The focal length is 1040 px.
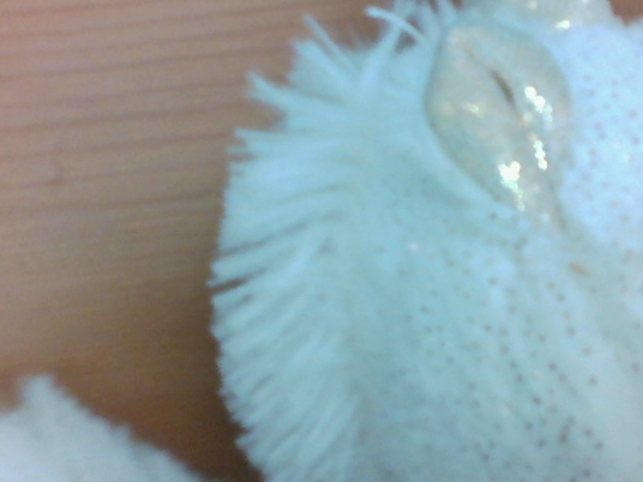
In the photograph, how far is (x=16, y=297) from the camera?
14.5cm

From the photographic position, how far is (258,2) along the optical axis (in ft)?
0.471

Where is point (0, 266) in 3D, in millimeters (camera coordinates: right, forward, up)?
(-44, 144, -3)

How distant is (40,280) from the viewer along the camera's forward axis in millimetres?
145

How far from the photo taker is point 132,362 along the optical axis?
0.146 meters

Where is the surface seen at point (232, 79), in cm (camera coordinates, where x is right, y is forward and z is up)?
(-1.2, 14.4, 2.2)

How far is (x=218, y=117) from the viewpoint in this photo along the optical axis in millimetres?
144

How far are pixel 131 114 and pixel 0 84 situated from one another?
0.017 meters

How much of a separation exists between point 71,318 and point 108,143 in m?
0.025

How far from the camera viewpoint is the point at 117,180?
14.3cm

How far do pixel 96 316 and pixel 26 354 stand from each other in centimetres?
1.1

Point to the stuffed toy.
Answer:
(558, 359)

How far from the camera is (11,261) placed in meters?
0.144

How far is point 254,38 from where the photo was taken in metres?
0.144

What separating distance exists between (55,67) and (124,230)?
0.94 inches
